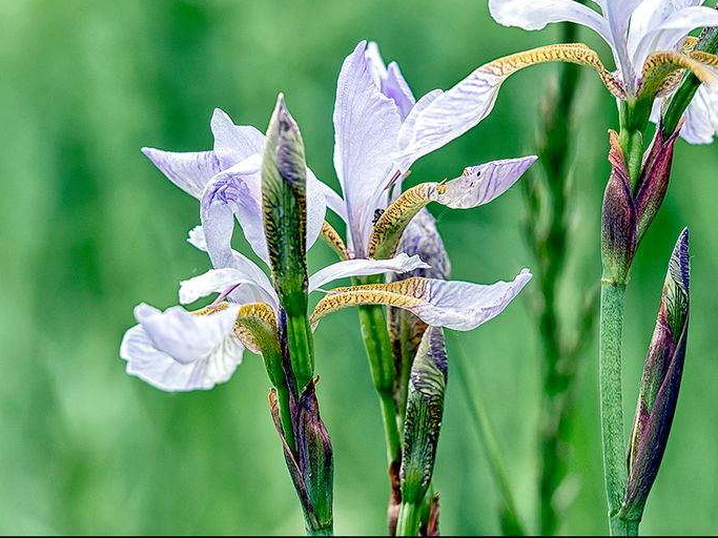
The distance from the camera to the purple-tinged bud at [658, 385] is 336 mm.
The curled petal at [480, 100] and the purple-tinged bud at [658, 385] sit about 62 mm from each other.
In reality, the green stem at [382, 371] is 4 mm wide.
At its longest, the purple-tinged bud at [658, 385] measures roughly 54 mm.
